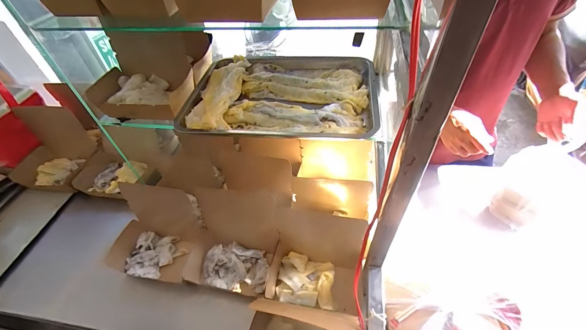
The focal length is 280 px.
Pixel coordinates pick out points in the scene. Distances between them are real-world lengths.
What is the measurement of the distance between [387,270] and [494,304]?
198 mm

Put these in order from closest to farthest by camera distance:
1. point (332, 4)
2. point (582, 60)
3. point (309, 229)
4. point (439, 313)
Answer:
point (332, 4)
point (439, 313)
point (309, 229)
point (582, 60)

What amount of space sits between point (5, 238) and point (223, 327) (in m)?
0.684

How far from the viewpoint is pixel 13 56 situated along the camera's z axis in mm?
967

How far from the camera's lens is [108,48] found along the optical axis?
1564mm

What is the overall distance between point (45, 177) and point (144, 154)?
304 mm

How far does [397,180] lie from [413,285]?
14.91 inches

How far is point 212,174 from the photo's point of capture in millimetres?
694

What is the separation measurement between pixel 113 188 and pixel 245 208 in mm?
433

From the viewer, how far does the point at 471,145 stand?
641 mm

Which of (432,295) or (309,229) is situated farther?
(309,229)

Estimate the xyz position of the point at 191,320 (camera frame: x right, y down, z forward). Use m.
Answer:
(-0.214, 0.326, 0.585)

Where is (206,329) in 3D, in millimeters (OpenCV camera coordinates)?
(-177, 337, 570)

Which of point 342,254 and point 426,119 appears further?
point 342,254

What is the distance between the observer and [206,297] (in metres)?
0.613

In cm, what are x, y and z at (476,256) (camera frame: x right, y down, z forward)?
(44.4, 22.2, 67.6)

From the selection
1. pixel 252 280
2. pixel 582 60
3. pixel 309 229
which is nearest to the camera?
pixel 252 280

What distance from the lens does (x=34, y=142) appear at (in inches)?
33.17

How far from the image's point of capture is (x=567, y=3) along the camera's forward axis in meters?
0.636

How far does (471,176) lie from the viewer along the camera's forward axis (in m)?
0.789

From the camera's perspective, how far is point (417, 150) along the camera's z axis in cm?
27.5

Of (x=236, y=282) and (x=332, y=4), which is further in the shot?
(x=236, y=282)

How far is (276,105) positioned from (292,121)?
0.179ft
